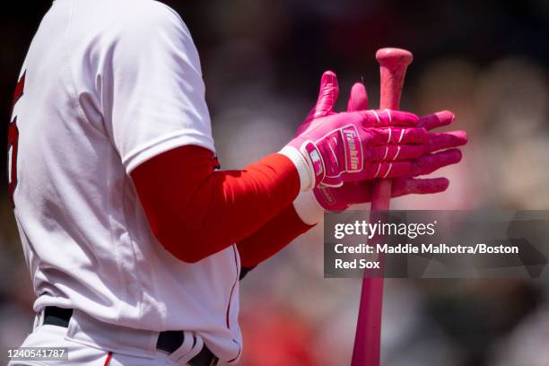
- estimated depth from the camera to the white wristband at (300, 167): 133.3 cm
